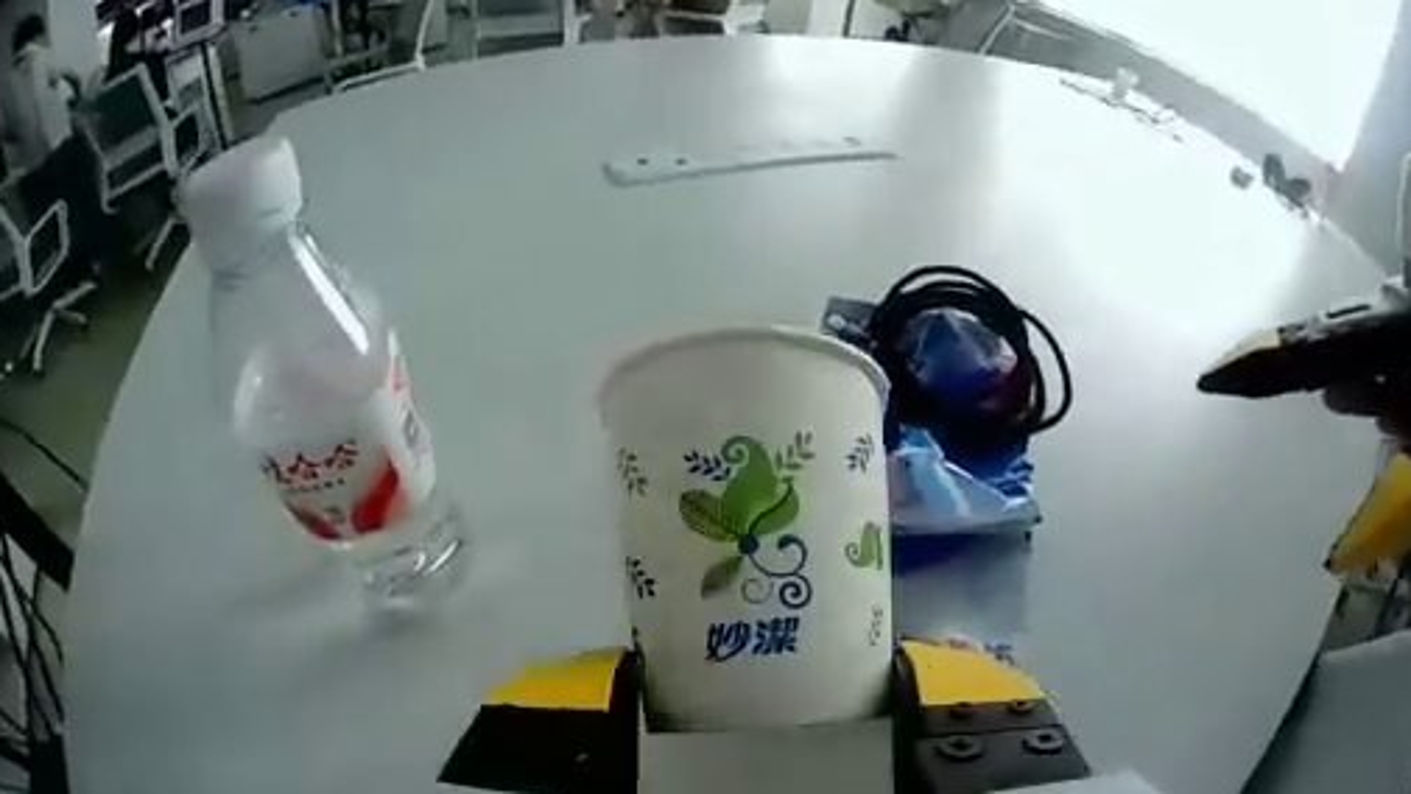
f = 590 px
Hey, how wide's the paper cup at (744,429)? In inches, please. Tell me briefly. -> 2.0 in wide.
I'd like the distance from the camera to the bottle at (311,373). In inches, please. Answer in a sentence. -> Its depth is about 4.4 in.
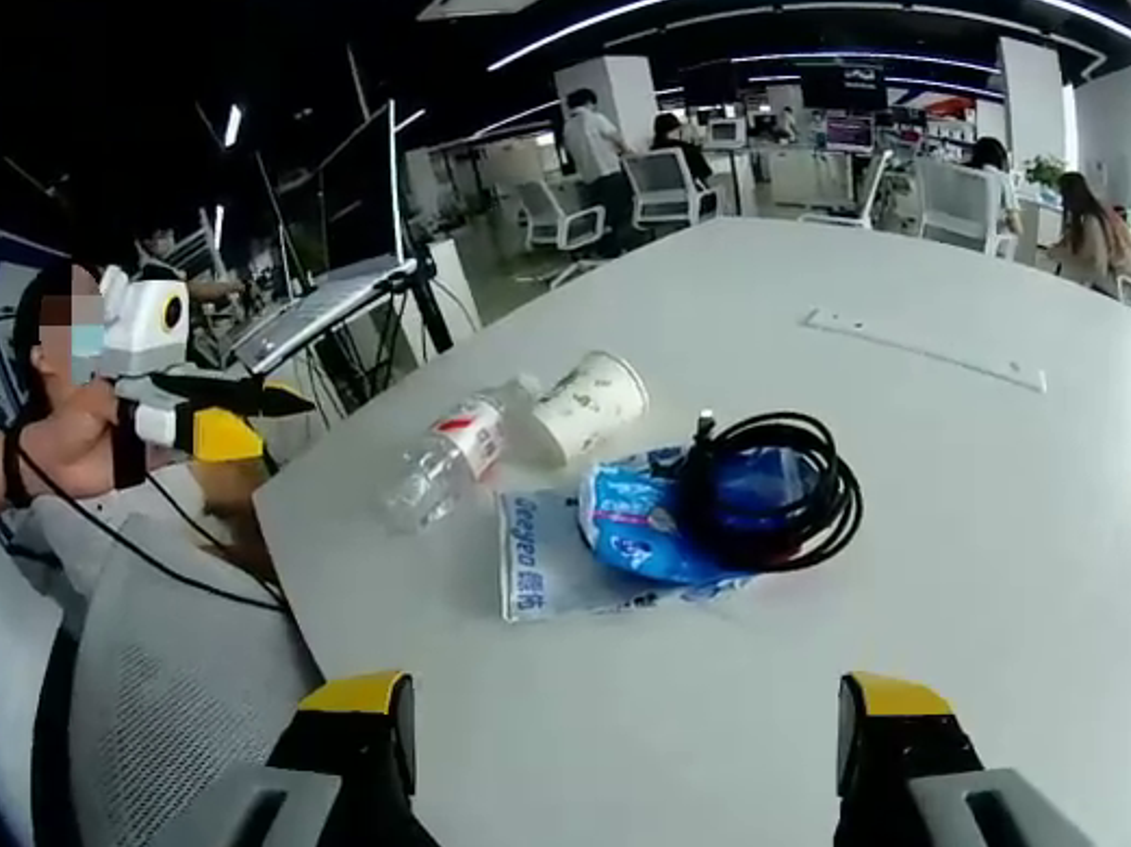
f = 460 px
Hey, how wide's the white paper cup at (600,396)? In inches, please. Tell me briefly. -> 2.1 in wide.
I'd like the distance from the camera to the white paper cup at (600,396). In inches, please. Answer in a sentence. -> Its depth is about 13.3 in.
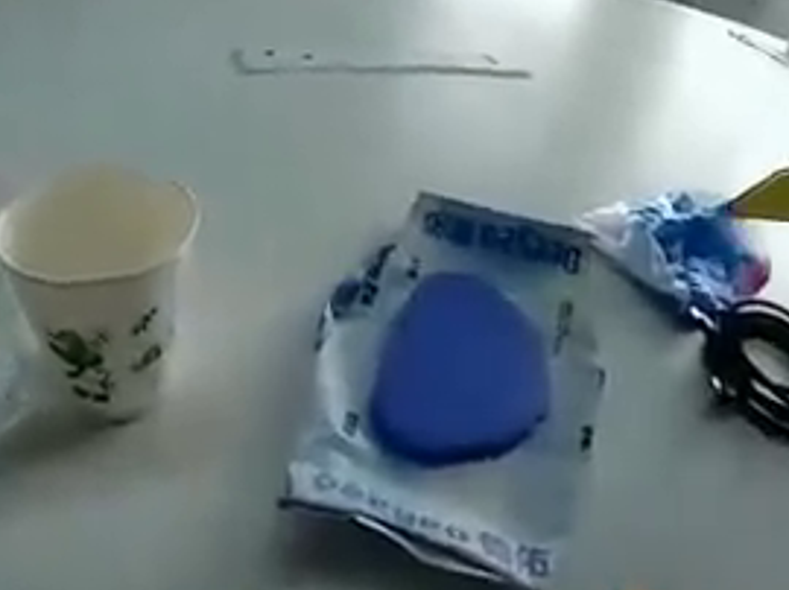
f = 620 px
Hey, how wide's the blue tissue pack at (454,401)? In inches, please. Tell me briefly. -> 4.8 in wide.
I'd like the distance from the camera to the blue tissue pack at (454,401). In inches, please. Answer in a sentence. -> Its depth is about 10.0 in.
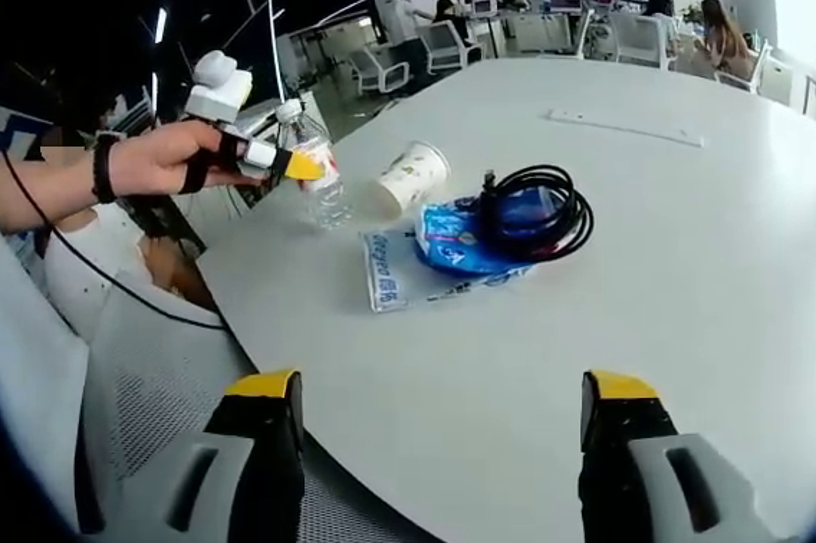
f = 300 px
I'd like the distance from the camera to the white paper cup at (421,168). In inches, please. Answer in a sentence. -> Its depth is about 13.8 in.
